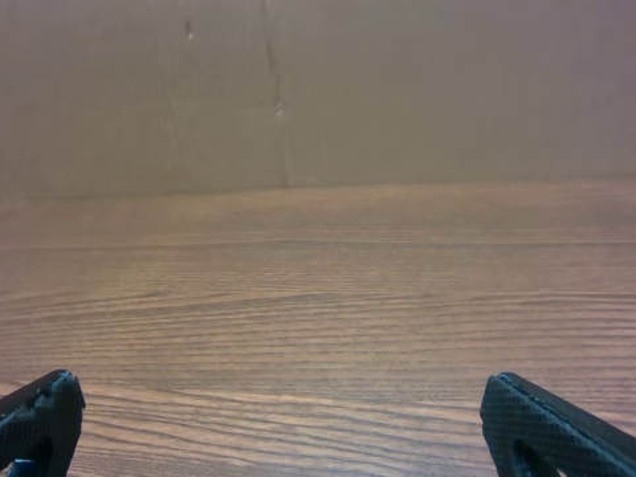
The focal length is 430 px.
The real-world distance between the spot at pixel (526,104) and the spot at pixel (427,186) is approximately 153 millimeters.
The camera depth at the spot at pixel (302,81) is 555 millimeters.
Taking depth into account, the spot at pixel (542,151) and the spot at pixel (278,194) are 353 millimeters apart.
Looking through the camera, the spot at pixel (45,346) is about 366 millimeters away.
The camera sees the spot at pixel (526,104) at a depth of 554 millimeters.
Relative to the camera, the spot at pixel (542,151) sits at a depth of 582 millimeters.
